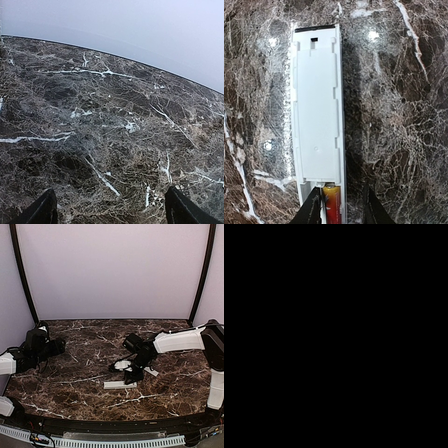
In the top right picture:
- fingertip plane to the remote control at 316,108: 0.6 inches
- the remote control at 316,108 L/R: left
